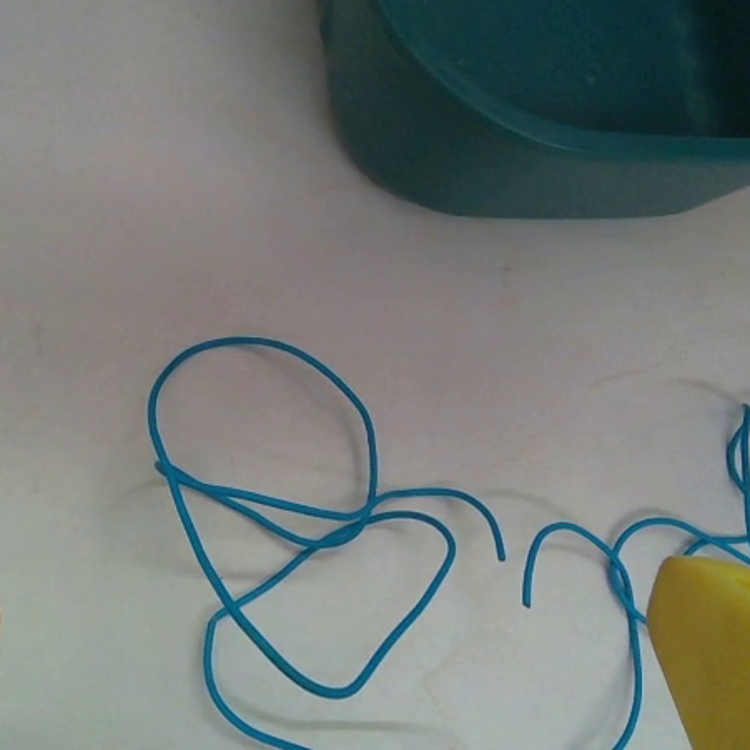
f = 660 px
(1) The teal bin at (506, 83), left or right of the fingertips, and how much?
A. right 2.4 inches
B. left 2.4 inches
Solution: A. right 2.4 inches
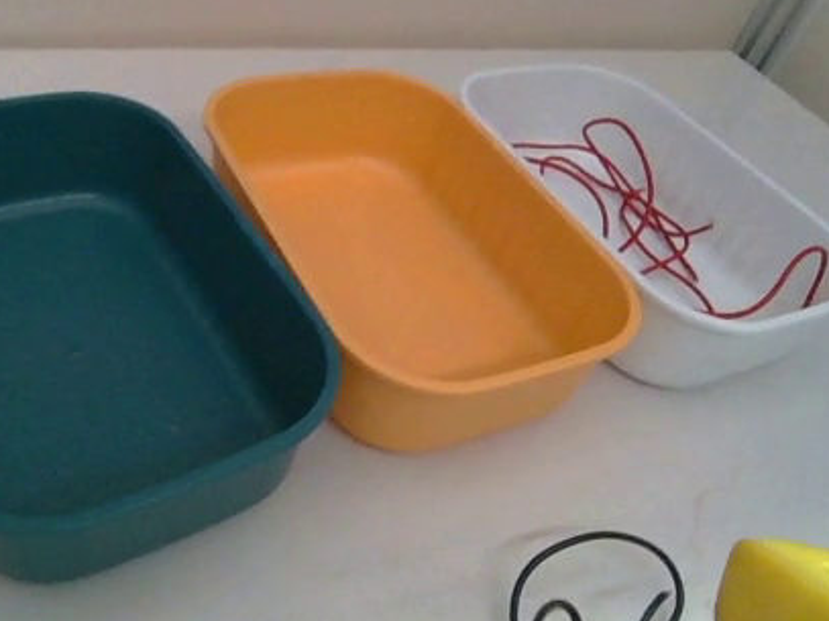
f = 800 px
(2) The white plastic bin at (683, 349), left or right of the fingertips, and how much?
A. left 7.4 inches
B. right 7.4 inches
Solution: B. right 7.4 inches
